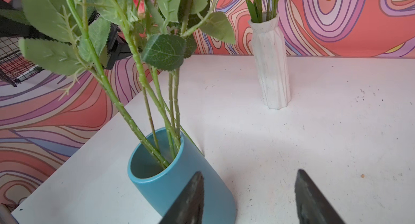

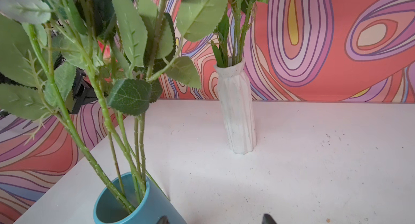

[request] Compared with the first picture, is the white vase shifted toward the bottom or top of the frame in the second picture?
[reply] Bottom.
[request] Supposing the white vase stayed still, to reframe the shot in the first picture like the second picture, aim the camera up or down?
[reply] Up.
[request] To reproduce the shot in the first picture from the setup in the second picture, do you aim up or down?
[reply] Down.
